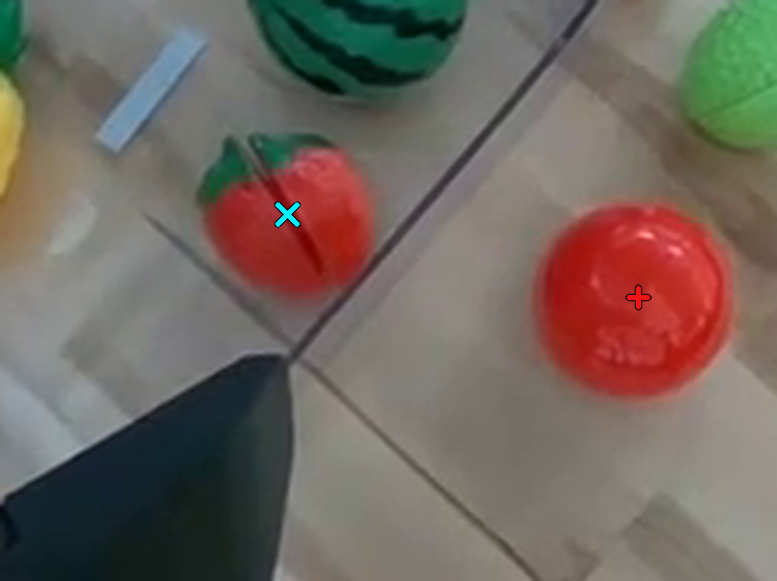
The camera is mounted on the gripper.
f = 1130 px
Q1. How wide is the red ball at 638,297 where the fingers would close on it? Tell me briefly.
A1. roughly 2.1 inches

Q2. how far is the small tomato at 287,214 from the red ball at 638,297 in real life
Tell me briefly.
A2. Estimated: 3.7 inches.

